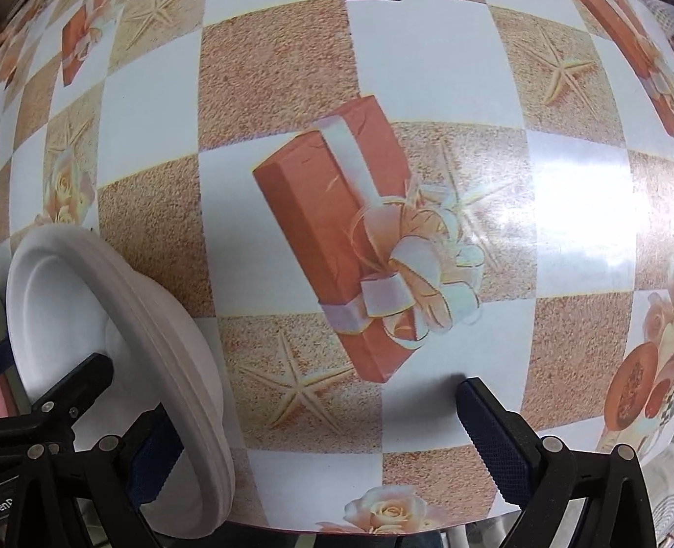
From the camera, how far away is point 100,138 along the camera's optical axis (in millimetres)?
108

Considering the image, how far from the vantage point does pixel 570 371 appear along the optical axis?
0.335ft

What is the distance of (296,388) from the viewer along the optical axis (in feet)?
0.381

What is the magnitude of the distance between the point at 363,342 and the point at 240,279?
0.052 meters

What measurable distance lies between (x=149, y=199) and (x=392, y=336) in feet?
0.379

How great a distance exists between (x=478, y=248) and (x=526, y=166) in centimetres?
3.9

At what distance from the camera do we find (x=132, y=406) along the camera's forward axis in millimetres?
118

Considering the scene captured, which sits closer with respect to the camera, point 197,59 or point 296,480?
point 197,59

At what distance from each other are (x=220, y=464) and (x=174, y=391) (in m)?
0.026

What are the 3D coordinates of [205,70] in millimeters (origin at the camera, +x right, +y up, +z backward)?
(-55, 88, -99)

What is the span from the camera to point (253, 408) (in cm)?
12.0

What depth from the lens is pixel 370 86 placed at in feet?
0.313

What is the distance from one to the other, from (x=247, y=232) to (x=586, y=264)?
0.139m

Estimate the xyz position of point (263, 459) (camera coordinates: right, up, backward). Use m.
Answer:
(-0.035, -0.089, -0.123)

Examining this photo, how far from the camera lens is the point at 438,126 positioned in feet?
0.313

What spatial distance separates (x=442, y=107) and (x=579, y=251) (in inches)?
3.13

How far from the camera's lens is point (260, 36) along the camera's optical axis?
0.311 ft

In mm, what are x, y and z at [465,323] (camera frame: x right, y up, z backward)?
(48, -18, -105)

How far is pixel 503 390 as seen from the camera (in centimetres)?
10.7

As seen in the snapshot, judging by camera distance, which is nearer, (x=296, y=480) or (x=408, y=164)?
(x=408, y=164)
